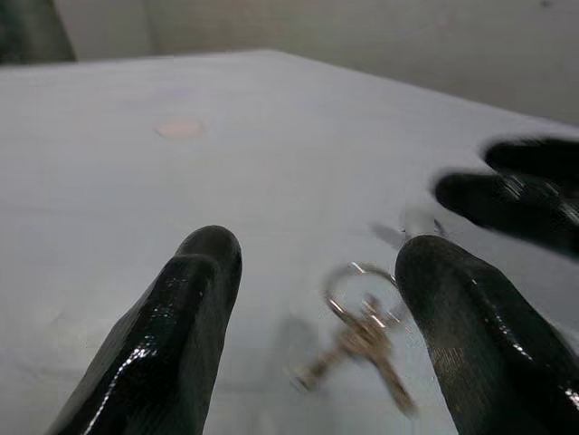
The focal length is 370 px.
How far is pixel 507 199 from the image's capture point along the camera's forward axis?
6.19 inches

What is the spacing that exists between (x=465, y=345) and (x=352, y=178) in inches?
9.69

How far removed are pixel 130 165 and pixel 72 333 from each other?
0.587 ft

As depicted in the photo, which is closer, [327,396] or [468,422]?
[468,422]

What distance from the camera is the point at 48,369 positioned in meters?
0.15

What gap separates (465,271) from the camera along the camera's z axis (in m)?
0.07

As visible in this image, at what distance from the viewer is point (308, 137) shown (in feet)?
1.26

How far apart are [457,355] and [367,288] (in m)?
0.13

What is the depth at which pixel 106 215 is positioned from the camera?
0.815 ft

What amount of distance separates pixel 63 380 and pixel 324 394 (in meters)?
0.11

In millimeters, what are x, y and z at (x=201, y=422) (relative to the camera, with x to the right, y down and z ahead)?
(-18, 42, 72)

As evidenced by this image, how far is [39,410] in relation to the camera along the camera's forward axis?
0.452 feet

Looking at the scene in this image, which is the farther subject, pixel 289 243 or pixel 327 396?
pixel 289 243

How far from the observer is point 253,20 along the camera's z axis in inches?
38.17

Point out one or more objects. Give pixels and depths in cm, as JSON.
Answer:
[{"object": "keys", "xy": [366, 336], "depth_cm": 17.3}]

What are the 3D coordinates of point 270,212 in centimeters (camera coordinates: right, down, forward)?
(-1.6, -0.1, 25.9)

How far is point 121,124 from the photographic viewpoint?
393 mm

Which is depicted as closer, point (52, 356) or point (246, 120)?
point (52, 356)
